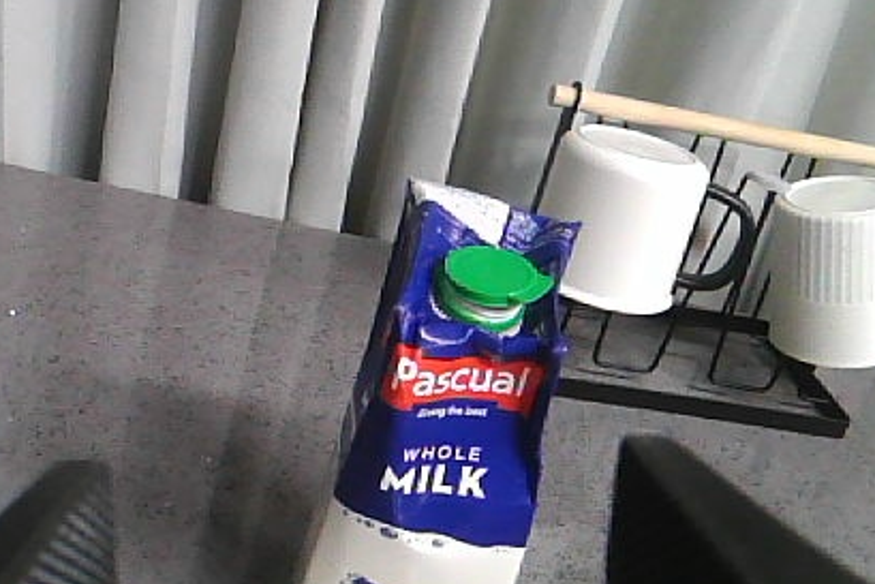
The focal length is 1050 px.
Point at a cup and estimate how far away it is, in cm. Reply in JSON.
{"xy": [841, 247], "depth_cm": 61.6}
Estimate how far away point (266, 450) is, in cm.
54.2
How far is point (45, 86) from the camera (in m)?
0.761
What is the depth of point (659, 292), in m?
0.615
